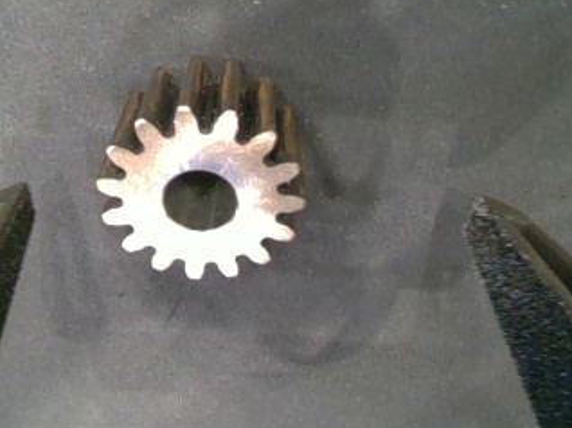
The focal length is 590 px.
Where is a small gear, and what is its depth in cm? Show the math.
Location: (204, 184)
Edge pixels: (97, 183), (295, 157)
Size in the image = √((295 - 97)² + (183 - 157)²) = 200 px
True size ≈ 3.9 cm
Depth = focal length × true size / size in the image = 590 × 3.9 / 200 = 11.5 cm
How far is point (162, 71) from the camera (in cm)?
12.5
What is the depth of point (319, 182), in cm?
14.2
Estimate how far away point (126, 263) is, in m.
0.162
